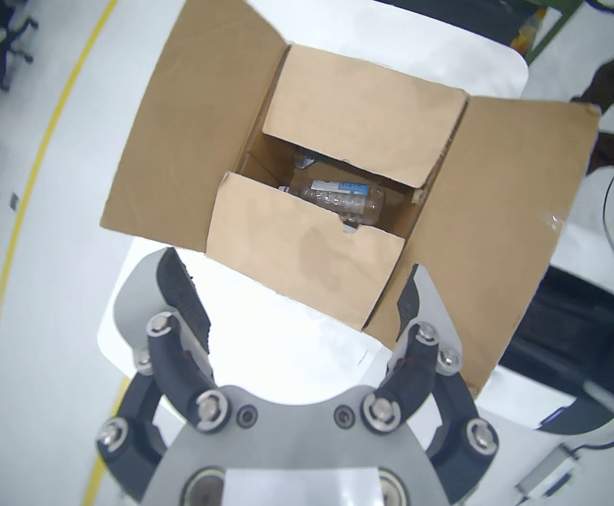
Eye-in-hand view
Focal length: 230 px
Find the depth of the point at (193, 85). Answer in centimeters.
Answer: 24.9
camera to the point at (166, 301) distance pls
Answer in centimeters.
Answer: 8.9
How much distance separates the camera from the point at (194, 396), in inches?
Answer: 2.5
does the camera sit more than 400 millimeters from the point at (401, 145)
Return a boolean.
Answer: False
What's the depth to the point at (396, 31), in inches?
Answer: 16.1
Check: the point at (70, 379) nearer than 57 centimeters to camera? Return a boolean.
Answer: False
